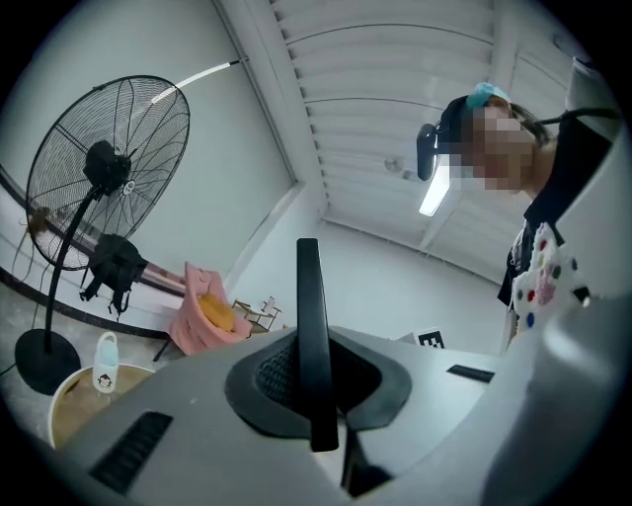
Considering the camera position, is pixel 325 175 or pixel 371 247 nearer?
pixel 325 175

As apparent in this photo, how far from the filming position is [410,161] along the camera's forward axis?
4.514ft

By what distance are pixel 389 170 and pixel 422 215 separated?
3.653 feet

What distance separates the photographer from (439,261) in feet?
7.026

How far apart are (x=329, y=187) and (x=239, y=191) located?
1.514m

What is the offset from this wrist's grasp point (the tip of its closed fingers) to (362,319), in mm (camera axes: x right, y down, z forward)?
(750, 946, 1931)

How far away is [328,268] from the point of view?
8.233ft

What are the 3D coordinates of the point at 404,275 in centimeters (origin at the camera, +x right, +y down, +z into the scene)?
(151.3, 37.2, 219.7)

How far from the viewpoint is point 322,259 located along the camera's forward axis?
260.8cm

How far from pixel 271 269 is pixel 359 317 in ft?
4.912

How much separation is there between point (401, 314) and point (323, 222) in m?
2.148

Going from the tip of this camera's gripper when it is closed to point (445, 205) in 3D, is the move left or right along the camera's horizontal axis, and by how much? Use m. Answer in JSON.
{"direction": "right", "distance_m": 1.572}

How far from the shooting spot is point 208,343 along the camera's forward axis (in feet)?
2.651

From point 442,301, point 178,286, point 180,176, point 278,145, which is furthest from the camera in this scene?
point 442,301

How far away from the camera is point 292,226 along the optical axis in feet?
7.286

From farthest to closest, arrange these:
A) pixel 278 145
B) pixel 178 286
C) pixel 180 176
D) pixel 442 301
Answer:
pixel 442 301 > pixel 278 145 > pixel 178 286 > pixel 180 176

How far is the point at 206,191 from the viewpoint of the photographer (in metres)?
1.161

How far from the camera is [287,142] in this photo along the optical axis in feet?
5.322

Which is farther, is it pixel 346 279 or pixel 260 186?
pixel 346 279

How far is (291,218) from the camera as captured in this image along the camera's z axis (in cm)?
212.6

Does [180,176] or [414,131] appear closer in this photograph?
[180,176]

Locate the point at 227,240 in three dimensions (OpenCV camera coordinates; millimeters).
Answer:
(-950, -134, 1555)

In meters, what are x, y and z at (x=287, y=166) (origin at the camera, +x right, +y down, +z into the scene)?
(-0.339, -1.221, 1.931)

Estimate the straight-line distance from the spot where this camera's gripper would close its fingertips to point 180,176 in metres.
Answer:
1.503

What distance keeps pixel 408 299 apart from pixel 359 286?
80.0 centimetres

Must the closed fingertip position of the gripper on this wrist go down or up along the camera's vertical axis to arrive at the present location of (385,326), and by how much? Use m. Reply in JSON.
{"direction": "down", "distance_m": 1.037}

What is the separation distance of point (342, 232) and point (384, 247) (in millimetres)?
823
